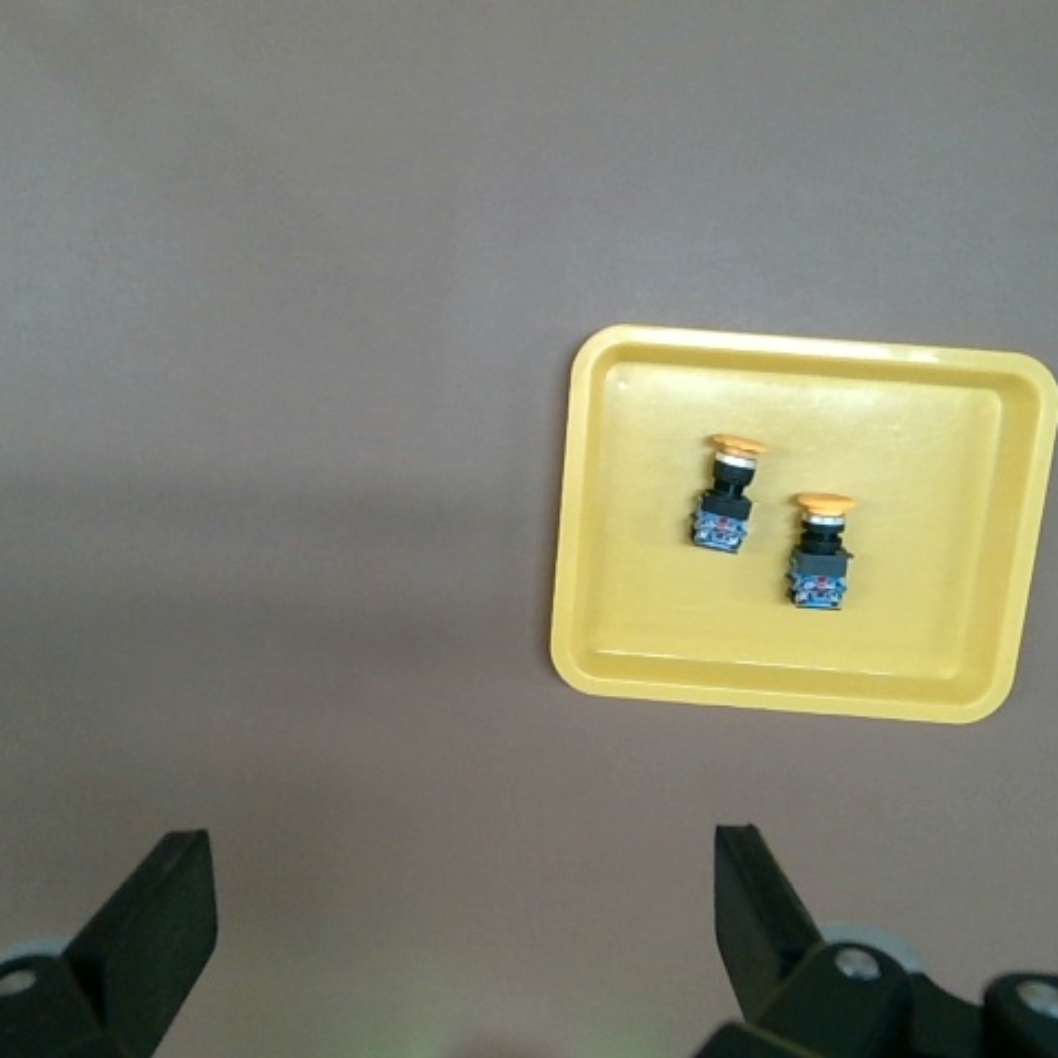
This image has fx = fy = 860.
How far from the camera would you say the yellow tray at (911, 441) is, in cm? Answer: 61.0 cm
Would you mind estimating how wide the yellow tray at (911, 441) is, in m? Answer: 0.337 m
